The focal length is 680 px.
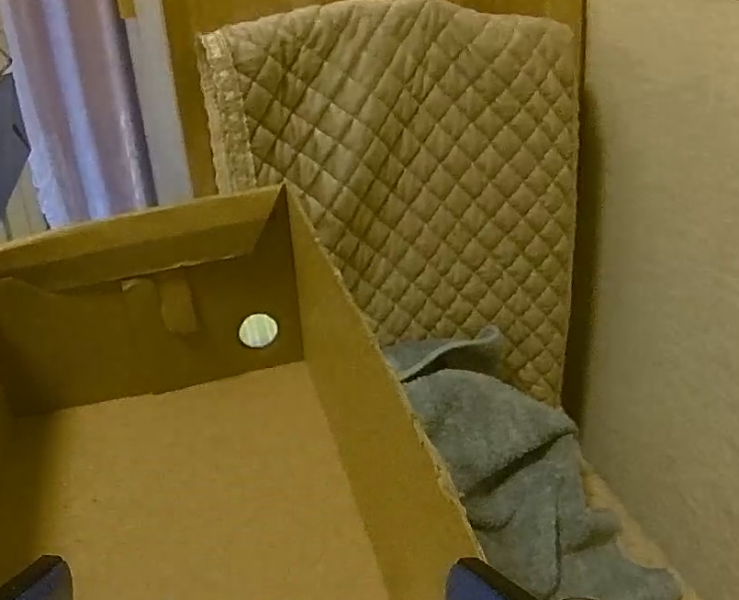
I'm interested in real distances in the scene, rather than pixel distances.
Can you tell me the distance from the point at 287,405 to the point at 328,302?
11.7 centimetres

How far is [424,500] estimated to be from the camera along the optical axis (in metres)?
0.22

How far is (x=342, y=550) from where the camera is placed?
32.9 centimetres

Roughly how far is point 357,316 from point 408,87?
0.48 metres

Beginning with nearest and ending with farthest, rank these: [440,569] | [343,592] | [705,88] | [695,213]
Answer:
[440,569]
[343,592]
[705,88]
[695,213]

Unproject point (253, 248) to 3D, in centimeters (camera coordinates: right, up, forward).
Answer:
(-6.9, 3.2, 40.9)

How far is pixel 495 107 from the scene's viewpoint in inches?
28.54

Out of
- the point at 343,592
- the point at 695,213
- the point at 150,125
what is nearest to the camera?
the point at 343,592

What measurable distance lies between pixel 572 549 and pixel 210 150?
1.843 feet

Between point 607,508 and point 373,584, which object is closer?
point 373,584

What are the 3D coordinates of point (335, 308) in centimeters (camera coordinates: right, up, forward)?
(-1.5, -0.4, 31.4)

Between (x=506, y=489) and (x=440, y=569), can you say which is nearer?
(x=440, y=569)

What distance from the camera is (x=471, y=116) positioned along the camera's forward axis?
72.2 cm

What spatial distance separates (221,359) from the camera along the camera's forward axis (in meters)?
0.45

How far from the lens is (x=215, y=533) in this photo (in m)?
0.34

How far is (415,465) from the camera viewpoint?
21.8cm

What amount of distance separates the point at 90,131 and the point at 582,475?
125.5cm

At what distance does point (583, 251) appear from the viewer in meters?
0.93

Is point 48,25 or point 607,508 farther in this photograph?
point 48,25

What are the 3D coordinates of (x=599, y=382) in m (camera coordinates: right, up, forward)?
(0.331, -0.108, 0.947)

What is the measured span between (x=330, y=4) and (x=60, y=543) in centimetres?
55.8

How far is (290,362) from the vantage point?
463mm

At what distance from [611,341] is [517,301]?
18.2 cm
